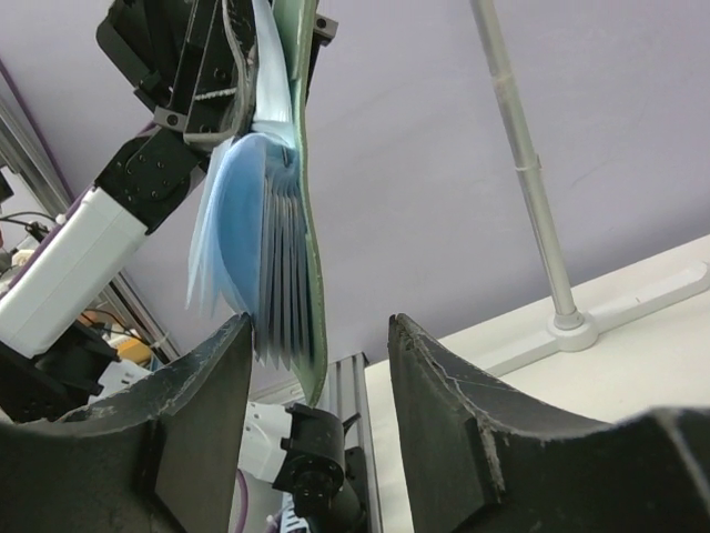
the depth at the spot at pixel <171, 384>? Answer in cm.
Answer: 8.8 centimetres
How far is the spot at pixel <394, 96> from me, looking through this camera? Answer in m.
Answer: 0.656 metres
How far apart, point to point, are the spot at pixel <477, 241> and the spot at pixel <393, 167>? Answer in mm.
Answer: 179 millimetres
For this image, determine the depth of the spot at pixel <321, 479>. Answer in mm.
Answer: 466 millimetres
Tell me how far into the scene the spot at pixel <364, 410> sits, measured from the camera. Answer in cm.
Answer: 69.9 centimetres
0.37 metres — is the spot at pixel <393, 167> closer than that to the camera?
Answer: no
